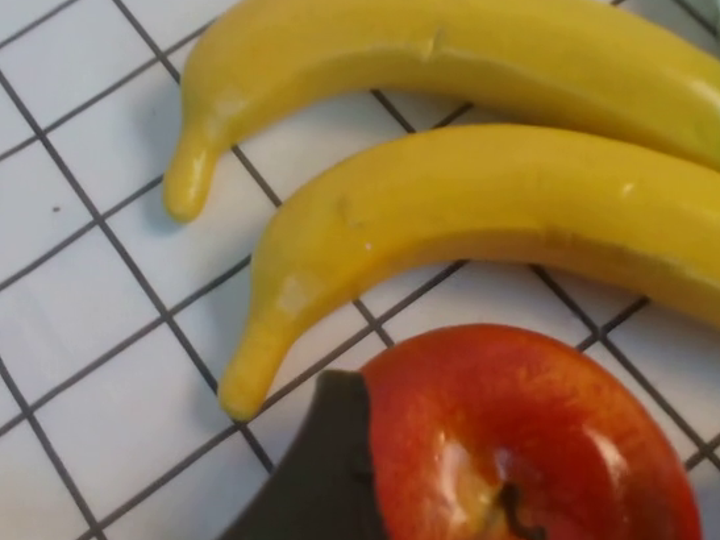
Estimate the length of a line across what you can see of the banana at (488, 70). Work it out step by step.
Actual size ~ 15.0 cm
Edges: (182, 98), (701, 51)
Apparent size = sqrt((701 - 182)**2 + (98 - 51)**2) = 521 px
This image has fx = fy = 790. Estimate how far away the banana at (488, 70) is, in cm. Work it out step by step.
Distance from the camera = focal length * actual size / apparent size = 790 * 15.0 / 521 = 22.7 cm
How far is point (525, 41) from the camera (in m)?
0.22
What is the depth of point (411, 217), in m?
0.21
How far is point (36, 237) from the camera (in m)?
0.26
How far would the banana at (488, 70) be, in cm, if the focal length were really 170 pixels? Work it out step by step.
Distance from the camera = focal length * actual size / apparent size = 170 * 15.0 / 521 = 4.9 cm
